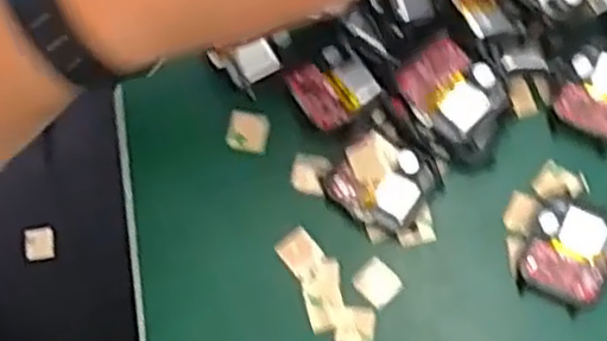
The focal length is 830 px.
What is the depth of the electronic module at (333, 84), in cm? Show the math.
Endpoints: (300, 112), (368, 66)
True size ≈ 3.6 cm
Size in the image = √((368 - 300)² + (112 - 66)²) = 82 px
Depth = focal length × true size / size in the image = 830 × 3.6 / 82 = 36.4 cm
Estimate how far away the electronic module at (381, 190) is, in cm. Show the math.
Endpoints: (325, 184), (434, 184)
True size ≈ 4.6 cm
Size in the image = 434 - 325 = 109 px
Depth = focal length × true size / size in the image = 830 × 4.6 / 109 = 35.0 cm
